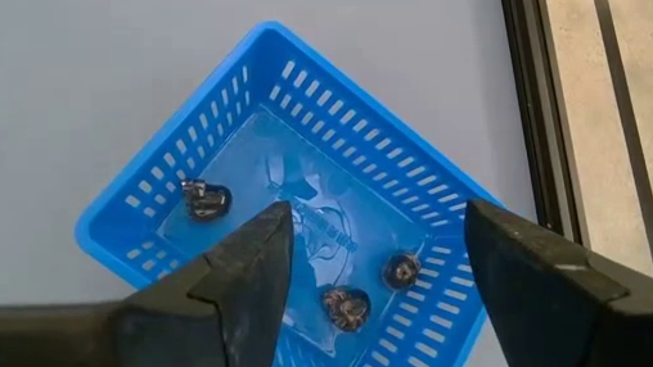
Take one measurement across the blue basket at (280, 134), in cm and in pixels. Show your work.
Physical span ~ 15.1 cm
Edge pixels: (166, 123), (462, 364)
Apparent span = sqrt((462 - 166)**2 + (364 - 123)**2) = 382 px
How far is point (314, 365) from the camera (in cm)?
18.6
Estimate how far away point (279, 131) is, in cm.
22.3
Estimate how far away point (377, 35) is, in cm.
25.6
